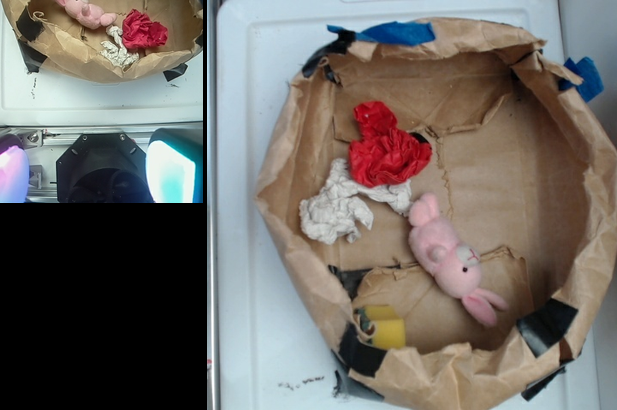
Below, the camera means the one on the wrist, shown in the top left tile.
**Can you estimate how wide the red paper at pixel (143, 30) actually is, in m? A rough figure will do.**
Around 0.06 meters

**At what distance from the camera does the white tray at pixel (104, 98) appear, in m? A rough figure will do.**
Around 0.27 meters

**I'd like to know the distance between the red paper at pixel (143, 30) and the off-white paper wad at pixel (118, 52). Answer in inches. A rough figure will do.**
Around 2 inches

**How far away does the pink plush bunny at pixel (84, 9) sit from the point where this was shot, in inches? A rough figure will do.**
Around 9 inches

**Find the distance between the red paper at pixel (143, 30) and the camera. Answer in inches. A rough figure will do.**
Around 9 inches

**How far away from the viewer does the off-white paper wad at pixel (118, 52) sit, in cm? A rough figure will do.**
Around 24 centimeters

